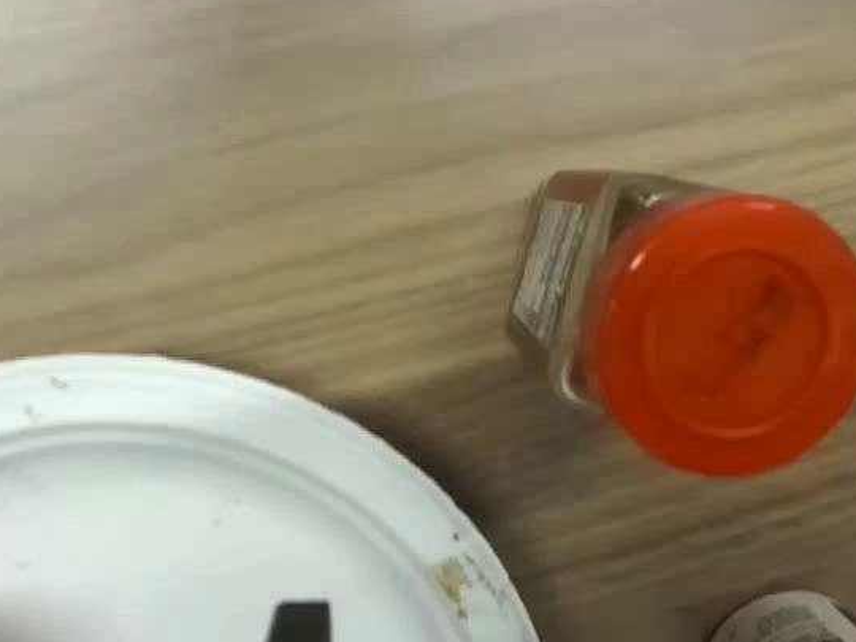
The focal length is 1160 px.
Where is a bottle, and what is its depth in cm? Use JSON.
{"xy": [693, 300], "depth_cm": 17.2}
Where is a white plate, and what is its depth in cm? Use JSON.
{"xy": [80, 506], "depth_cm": 28.9}
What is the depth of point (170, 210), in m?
0.274
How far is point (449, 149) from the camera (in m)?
0.272
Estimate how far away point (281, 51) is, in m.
0.265
